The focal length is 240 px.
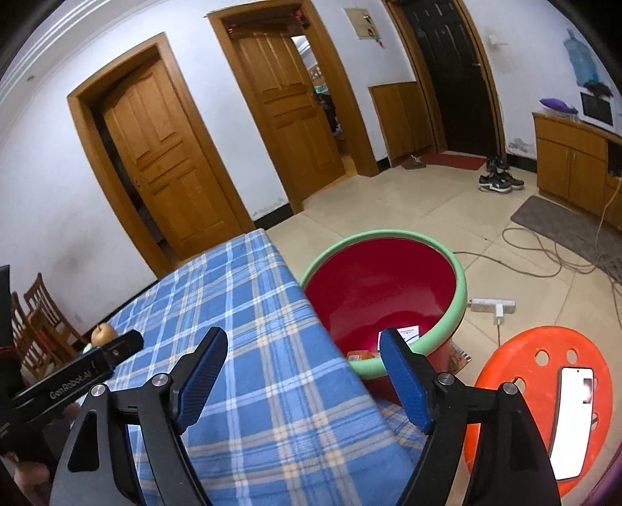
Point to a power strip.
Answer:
(492, 306)

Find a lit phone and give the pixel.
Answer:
(573,420)

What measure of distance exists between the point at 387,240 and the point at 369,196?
5.391 ft

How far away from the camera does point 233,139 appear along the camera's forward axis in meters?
1.628

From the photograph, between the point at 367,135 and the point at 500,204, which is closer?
the point at 500,204

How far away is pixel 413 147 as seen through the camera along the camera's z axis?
2.236 m

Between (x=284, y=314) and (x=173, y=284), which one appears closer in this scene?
(x=284, y=314)

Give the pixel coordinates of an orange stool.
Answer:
[544,374]

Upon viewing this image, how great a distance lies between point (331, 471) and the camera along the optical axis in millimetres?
131

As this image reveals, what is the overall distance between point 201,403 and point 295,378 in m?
0.152

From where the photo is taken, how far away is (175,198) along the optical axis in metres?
1.929

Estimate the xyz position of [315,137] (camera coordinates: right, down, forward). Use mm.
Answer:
(104, -1334, 2234)

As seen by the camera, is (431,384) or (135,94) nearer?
(431,384)

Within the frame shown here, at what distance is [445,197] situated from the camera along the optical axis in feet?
4.715

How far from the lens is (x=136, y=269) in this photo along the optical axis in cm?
170.9

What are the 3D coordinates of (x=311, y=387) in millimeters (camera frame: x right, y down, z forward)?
(6, 111, 201)

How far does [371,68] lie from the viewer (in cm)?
170.4

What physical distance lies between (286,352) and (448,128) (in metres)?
2.988

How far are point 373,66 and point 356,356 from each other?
100.51 inches

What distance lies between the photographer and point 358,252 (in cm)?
40.1
